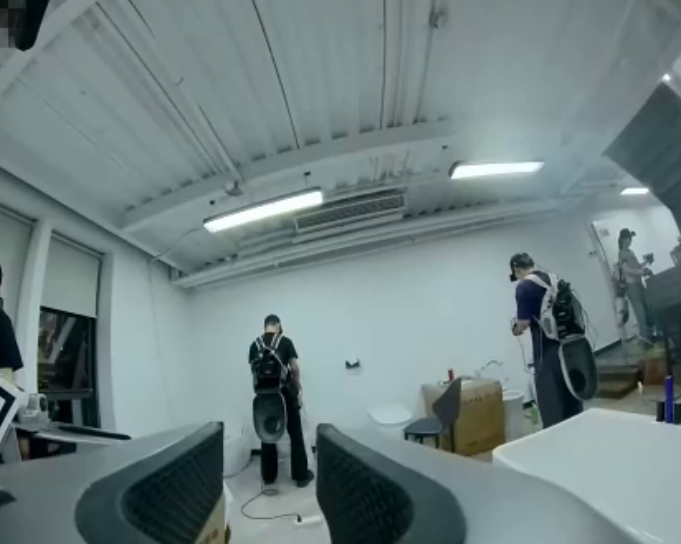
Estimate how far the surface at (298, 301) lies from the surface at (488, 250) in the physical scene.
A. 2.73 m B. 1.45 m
A. 2.73 m
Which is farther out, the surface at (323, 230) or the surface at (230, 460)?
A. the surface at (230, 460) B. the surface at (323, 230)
B. the surface at (323, 230)
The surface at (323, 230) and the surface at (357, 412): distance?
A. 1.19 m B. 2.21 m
B. 2.21 m
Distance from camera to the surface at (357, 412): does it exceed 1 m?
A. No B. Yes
B. Yes
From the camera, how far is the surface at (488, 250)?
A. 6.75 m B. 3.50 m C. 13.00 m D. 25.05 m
B. 3.50 m
